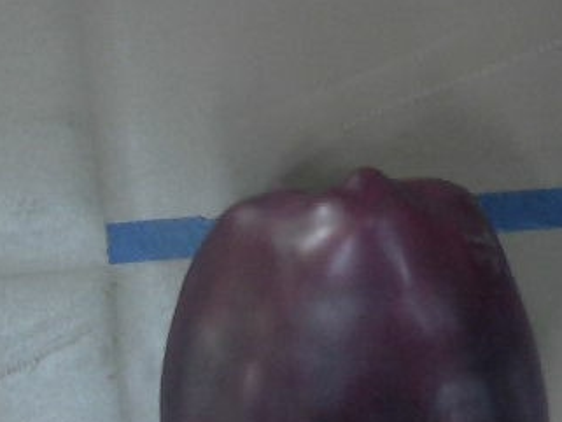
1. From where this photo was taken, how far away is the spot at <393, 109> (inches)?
7.5in
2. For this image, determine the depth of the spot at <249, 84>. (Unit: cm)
19.2cm
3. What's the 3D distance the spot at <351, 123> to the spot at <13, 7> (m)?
0.081m
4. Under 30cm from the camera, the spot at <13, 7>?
yes
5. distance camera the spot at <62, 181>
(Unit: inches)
7.7in
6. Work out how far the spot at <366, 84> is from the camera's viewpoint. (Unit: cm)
19.1cm
